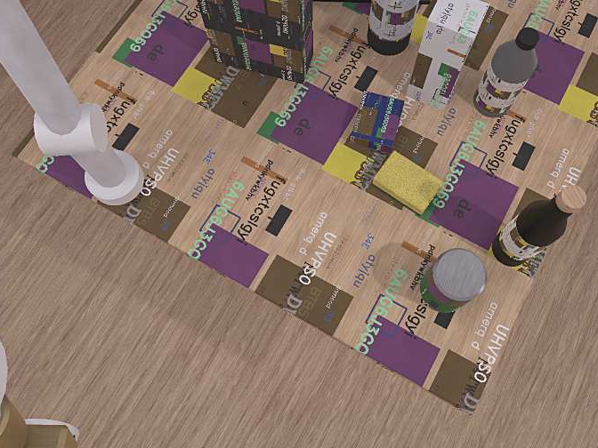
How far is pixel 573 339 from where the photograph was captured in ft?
4.911

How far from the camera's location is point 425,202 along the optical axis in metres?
0.876

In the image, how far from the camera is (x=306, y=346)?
59.67 inches

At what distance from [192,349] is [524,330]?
0.898 meters

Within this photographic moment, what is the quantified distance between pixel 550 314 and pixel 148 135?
1.166m

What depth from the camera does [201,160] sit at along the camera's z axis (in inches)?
36.99

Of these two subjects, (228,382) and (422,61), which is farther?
(228,382)

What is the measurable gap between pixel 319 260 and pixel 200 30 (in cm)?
47.3

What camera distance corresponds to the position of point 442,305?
79.9 centimetres

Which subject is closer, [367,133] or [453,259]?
[453,259]

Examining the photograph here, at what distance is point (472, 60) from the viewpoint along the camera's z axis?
38.71 inches

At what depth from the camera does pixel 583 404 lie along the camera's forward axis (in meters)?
1.445

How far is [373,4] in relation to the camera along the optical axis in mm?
905

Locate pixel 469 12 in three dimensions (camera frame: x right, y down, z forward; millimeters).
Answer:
(237, -294, 776)

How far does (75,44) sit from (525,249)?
62.62 inches

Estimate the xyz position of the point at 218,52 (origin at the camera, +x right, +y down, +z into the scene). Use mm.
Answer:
(-136, -291, 962)

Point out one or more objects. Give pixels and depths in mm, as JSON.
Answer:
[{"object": "can", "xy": [453, 280], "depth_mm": 753}, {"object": "sponge", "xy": [407, 183], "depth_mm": 886}, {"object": "bottle", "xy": [507, 74], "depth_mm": 830}]

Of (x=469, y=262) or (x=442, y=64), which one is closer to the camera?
(x=469, y=262)
